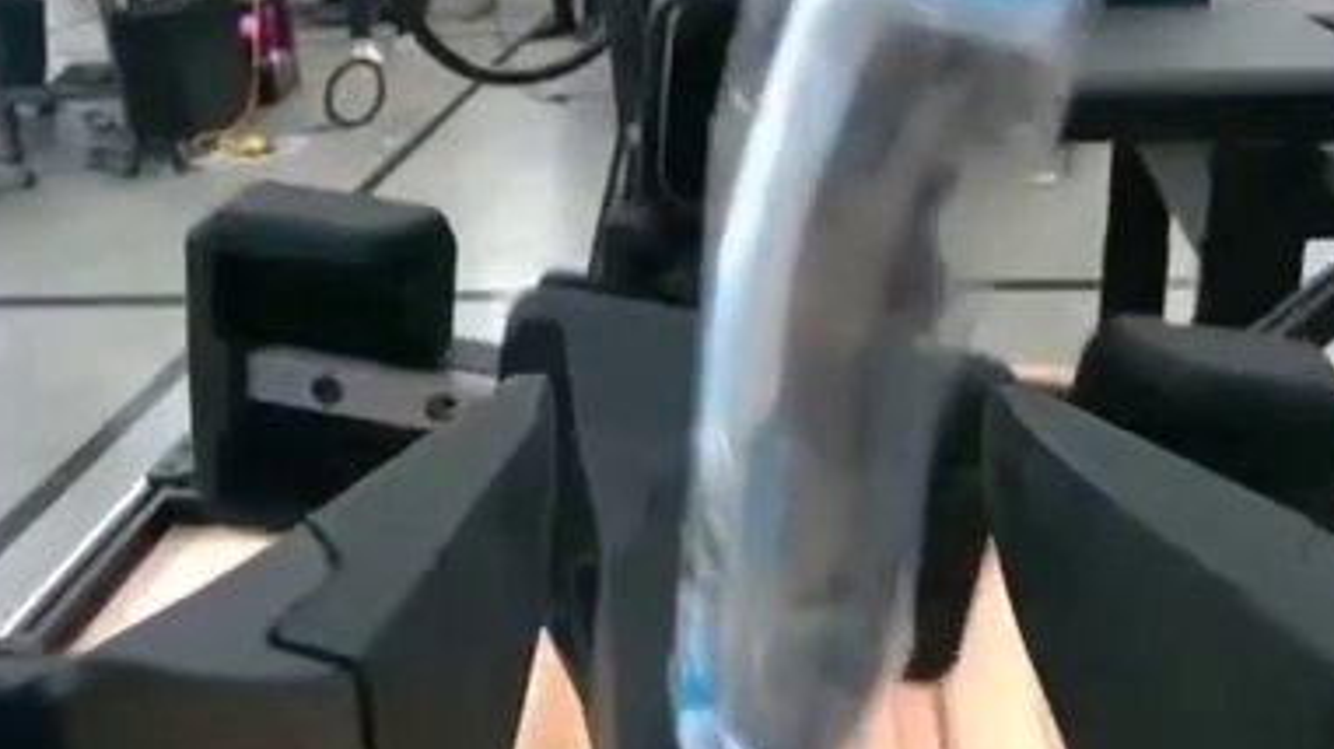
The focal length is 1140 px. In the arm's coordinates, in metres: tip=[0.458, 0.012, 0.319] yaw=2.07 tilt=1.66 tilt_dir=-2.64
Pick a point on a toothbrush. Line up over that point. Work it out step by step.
Toothbrush: pixel (901, 117)
Spot straight below the gripper: (776, 645)
Offset right in the picture ≈ 0.010 m
Offset up in the picture ≈ -0.008 m, ignoring height (the point only appears above the landing spot because of the viewpoint)
Picture right, in the arm's axes = (cos(yaw), sin(yaw)) = (cos(2.07), sin(2.07)) = (-0.479, 0.878)
Picture up, in the arm's axes = (-sin(yaw), cos(yaw)) = (-0.878, -0.479)
Move = offset right × picture right + offset up × picture up = 0.010 × (-0.479, 0.878) + (-0.008) × (-0.878, -0.479) = (0.002, 0.013) m
Target = tip + move = (0.458, 0.012) + (0.002, 0.013) = (0.460, 0.025) m
Distance to move = √(0.002² + 0.013²) = 0.013 m
Lined up to begin with (within 0.02 m)? 0.013 < 0.02, so yes
